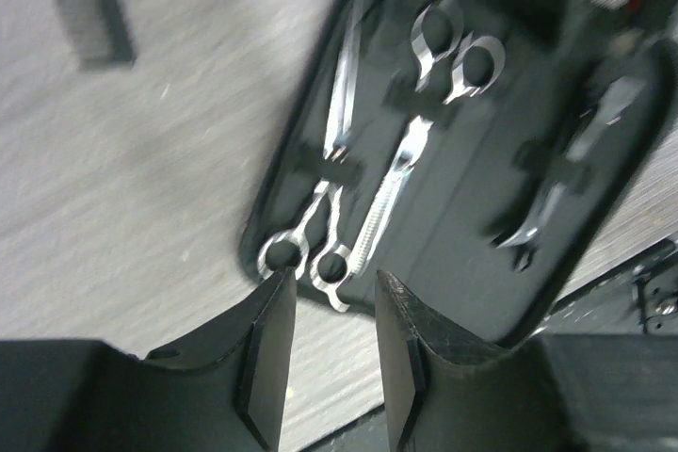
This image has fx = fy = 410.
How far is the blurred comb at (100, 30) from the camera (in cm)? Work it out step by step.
Real span ≈ 2.5 cm
Endpoints: (68, 39), (127, 23)
Span in pixels = √((127 - 68)² + (39 - 23)²) = 61 px
Depth = focal length × real span / span in pixels = 410 × 2.5 / 61 = 16.8 cm
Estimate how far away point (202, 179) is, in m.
0.21
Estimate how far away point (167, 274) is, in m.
0.22
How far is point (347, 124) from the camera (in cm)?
21.8
